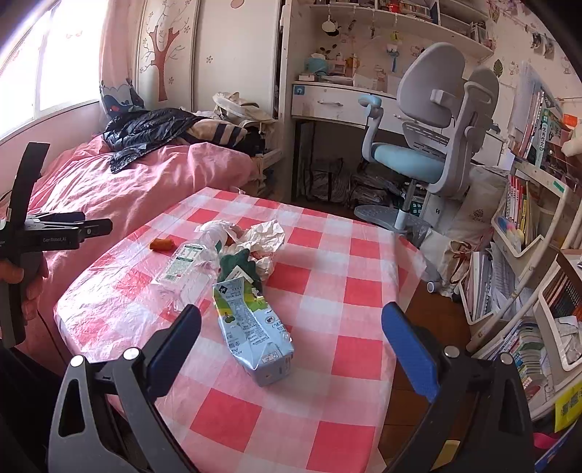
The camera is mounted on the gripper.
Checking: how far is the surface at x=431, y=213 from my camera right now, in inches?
40.6
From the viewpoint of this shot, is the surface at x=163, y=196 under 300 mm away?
No
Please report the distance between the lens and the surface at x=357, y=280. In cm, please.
33.5
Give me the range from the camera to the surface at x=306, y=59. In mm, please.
1049
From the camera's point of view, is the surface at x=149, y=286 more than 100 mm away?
Yes
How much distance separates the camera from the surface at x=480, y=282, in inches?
23.8
